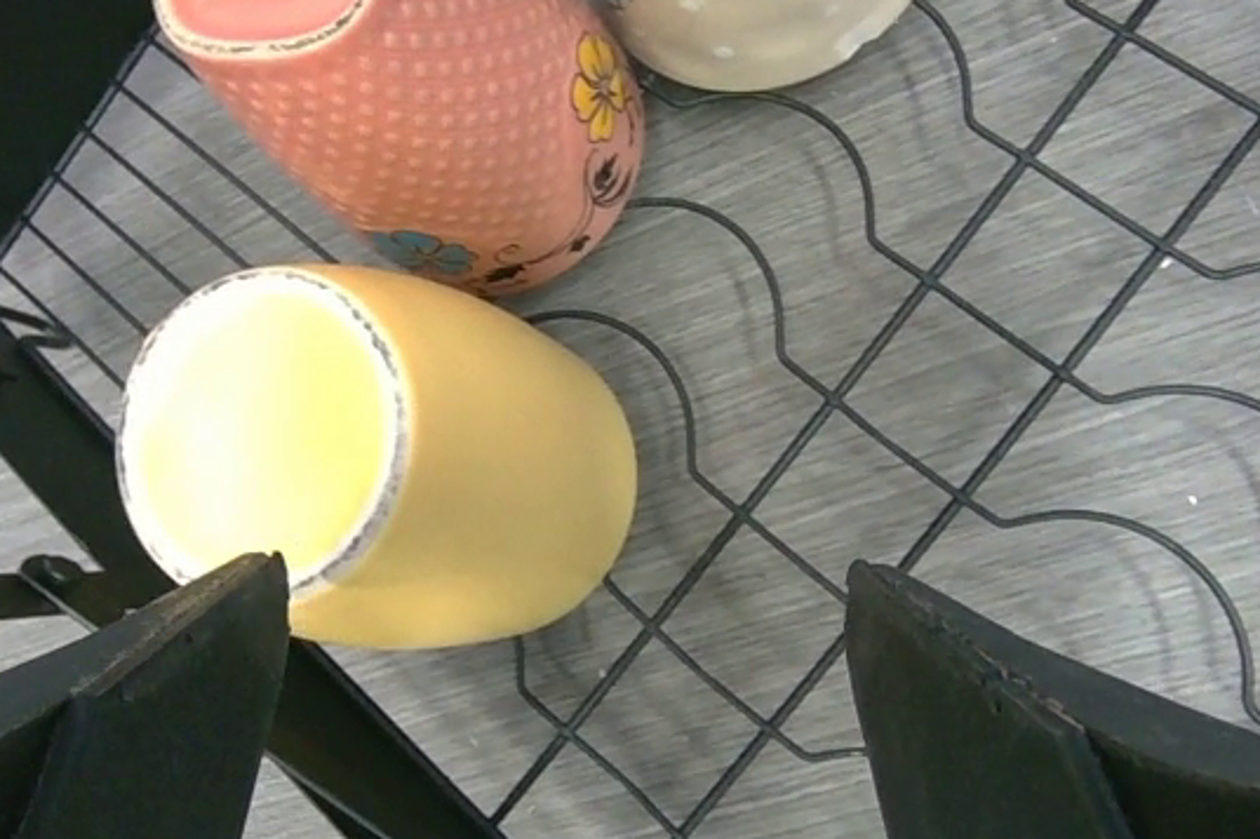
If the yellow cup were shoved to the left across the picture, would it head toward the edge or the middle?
The edge
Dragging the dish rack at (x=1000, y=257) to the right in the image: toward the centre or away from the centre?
Away from the centre
